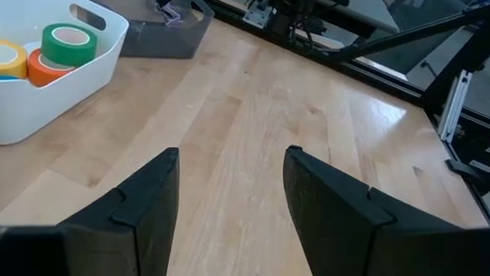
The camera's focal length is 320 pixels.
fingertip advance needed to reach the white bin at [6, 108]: 147 millimeters
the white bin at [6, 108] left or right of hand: Left
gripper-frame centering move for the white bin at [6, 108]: Left by 171 millimeters; down by 39 millimeters
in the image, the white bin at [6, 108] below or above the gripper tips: Above
